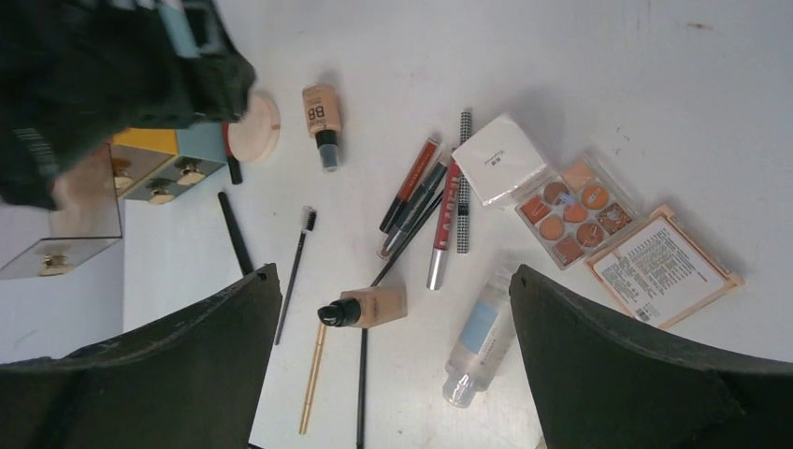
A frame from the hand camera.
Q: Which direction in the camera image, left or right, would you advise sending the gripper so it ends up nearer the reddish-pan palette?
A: Right.
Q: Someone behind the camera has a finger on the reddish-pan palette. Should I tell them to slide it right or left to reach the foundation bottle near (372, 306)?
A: Left.
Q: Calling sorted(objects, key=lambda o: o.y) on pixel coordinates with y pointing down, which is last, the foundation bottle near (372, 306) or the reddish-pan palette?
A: The foundation bottle.
